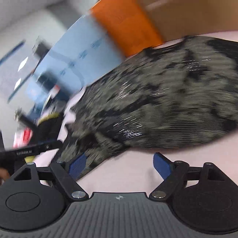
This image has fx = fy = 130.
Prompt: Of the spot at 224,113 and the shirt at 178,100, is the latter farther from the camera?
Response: Yep.

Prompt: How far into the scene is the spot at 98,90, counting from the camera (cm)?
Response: I'd say 52.4 cm.

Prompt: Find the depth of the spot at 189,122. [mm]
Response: Roughly 183 mm.

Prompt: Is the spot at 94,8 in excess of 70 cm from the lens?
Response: Nope.

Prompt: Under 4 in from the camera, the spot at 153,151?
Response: Nope.

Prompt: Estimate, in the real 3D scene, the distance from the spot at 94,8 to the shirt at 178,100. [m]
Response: It's about 0.507 m.

